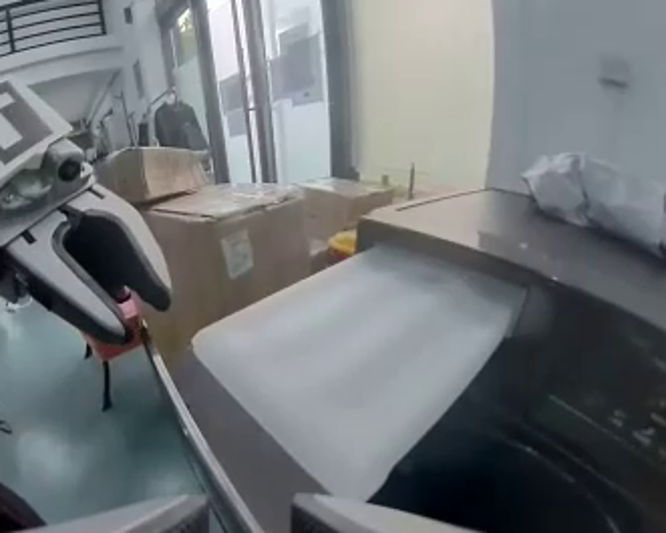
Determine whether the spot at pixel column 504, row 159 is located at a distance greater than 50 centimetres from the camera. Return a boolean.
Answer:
true
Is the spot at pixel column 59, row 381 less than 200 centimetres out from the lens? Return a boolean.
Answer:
true
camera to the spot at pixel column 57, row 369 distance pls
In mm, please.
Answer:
approx. 1100 millimetres
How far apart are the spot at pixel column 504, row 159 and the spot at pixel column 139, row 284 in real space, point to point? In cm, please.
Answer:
approx. 117.2 centimetres
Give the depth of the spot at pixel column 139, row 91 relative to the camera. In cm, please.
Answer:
approx. 301.5 centimetres
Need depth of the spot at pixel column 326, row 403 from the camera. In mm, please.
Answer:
approx. 141 millimetres
